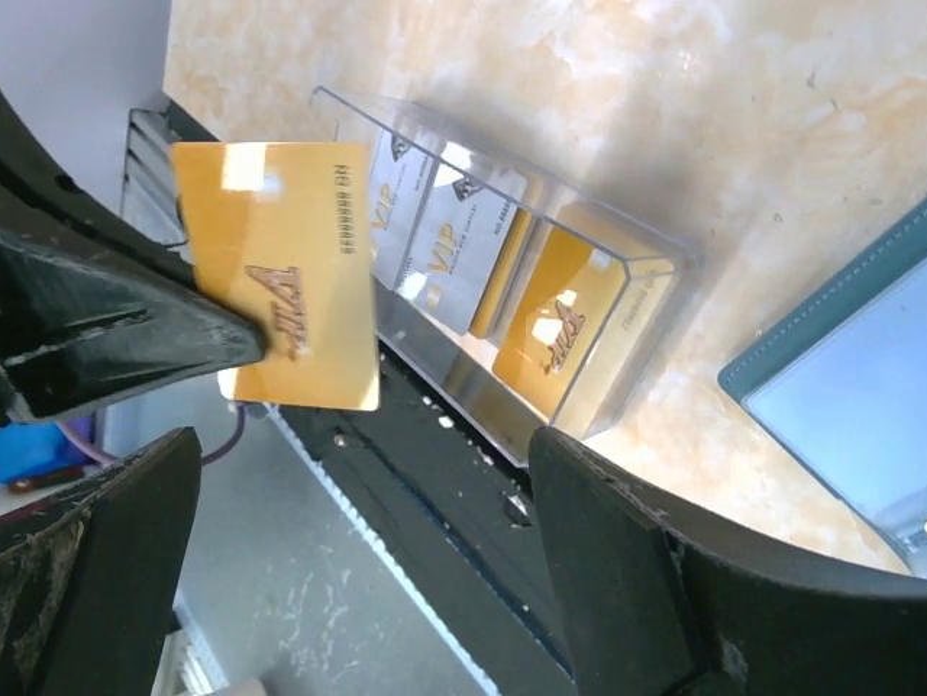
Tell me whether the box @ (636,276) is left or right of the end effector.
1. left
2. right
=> 2
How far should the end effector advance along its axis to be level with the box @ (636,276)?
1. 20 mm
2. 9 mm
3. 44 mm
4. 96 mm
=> 4
